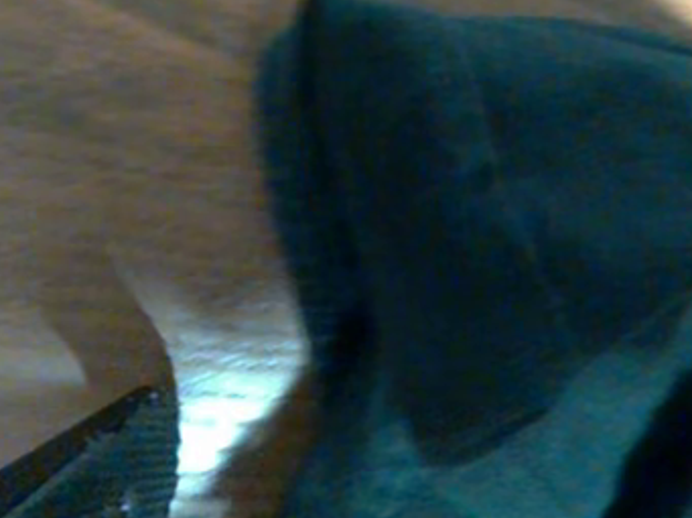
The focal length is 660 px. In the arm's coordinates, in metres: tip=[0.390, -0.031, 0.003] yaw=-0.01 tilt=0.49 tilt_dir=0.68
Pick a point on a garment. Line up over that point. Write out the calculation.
Garment: pixel (613, 220)
Spot straight below the gripper: (419, 414)
Error right in the image ≈ 0.031 m
Error up in the image ≈ 0.027 m
Image right, in the arm's axes = (cos(yaw), sin(yaw)) = (cos(-0.01), sin(-0.01)) = (1.000, -0.010)
Image up, in the arm's axes = (-sin(yaw), cos(yaw)) = (0.010, 1.000)
Move = error right × image right + error up × image up = 0.031 × (1.000, -0.010) + 0.027 × (0.010, 1.000) = (0.031, 0.027) m
New position = tip + move = (0.390, -0.031) + (0.031, 0.027) = (0.421, -0.004) m
Distance to move = √(0.031² + 0.027²) = 0.041 m
Already lined up (within 0.02 m)? 0.041 ≥ 0.02, so no
